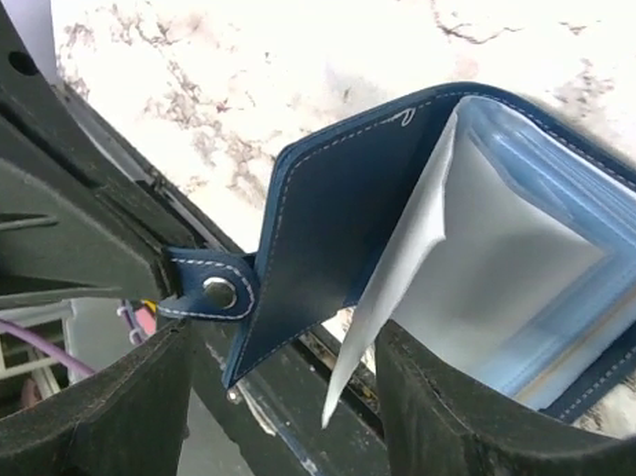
In this picture, how far from the camera is the spot at pixel [88, 95]? Write numbers in words.
Answer:
fifty-one centimetres
How much distance separates the camera from the spot at pixel [525, 134]? Write numbers in words.
Answer:
sixteen centimetres
Is the spot at pixel [98, 167] or the spot at pixel [504, 268] the nearer one?
Answer:
the spot at pixel [98, 167]
I'd like the distance from the camera to the spot at pixel [488, 59]. Write numbers in words.
Answer:
seventeen centimetres
What's the distance to the spot at pixel [563, 185] from the camera position? Write numbers in words.
Answer:
sixteen centimetres
How far away does the spot at pixel [128, 68] sit from the point where this was shot? Write numbers in words.
Answer:
forty-two centimetres
Work out how far the spot at pixel [128, 68] is from the spot at pixel [563, 185]. Write numbers in words.
Answer:
thirty-six centimetres
I'd like to know the distance between the spot at pixel [488, 59] and the spot at pixel [98, 167]. Write numbers in words.
Answer:
twelve centimetres
